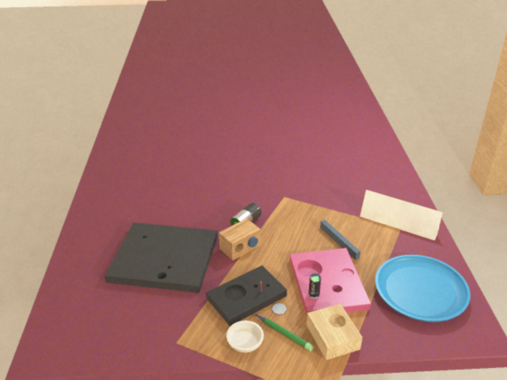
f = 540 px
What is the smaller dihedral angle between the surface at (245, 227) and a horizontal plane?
~0°

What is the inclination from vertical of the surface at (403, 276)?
~90°

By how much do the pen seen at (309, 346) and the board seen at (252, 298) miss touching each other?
~5 millimetres

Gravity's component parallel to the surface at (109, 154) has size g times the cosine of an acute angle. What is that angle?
~90°

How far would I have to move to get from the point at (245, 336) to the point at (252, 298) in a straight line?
~73 millimetres

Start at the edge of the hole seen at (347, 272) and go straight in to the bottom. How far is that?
~3 millimetres

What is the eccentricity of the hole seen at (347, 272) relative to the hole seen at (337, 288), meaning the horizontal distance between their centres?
~45 millimetres

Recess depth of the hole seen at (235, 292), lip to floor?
~7 millimetres

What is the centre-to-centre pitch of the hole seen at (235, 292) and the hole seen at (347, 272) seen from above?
~202 millimetres

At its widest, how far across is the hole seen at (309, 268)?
~45 millimetres

